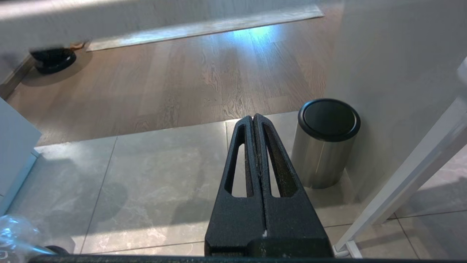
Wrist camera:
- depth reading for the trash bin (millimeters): 767
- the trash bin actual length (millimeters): 357
